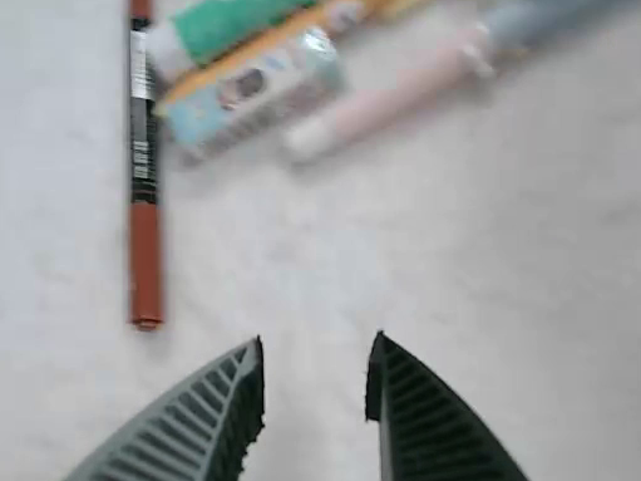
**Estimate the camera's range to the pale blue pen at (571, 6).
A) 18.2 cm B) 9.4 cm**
A) 18.2 cm

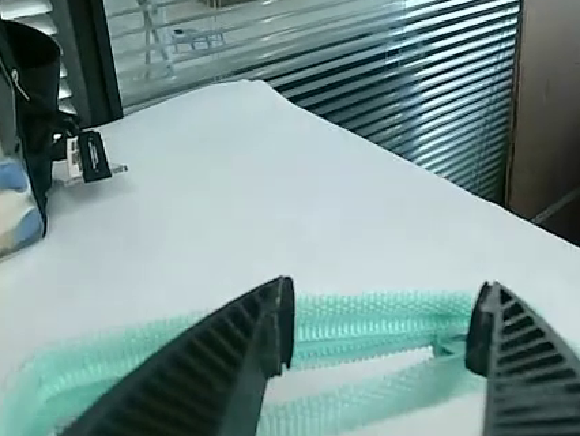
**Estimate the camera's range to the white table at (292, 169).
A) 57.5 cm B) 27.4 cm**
A) 57.5 cm

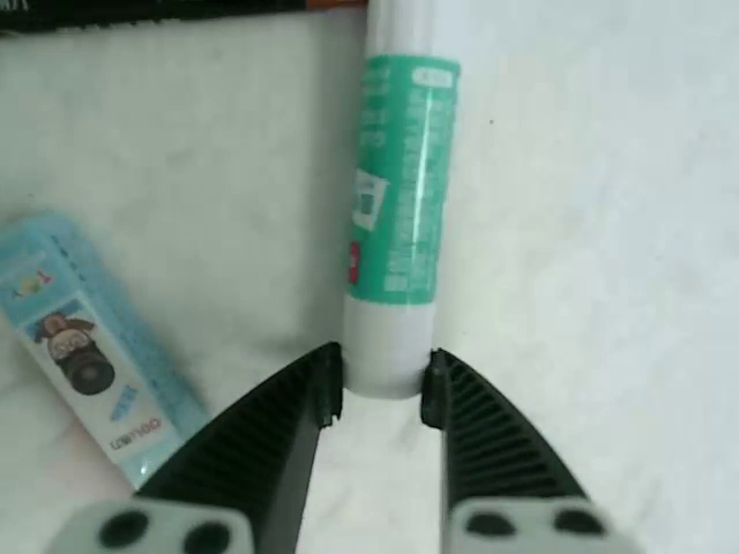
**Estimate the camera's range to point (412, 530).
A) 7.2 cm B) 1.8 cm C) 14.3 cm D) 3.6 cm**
C) 14.3 cm

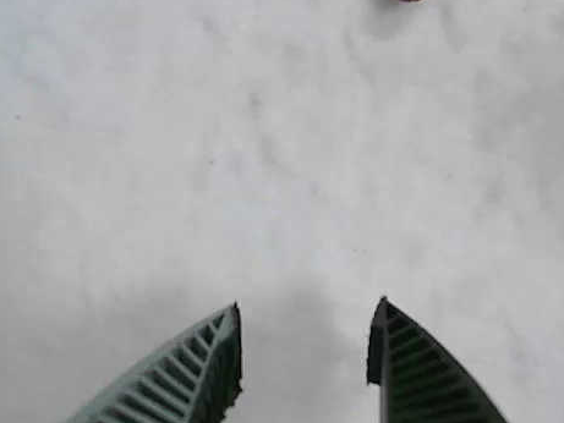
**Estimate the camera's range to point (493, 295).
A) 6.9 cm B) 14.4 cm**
B) 14.4 cm

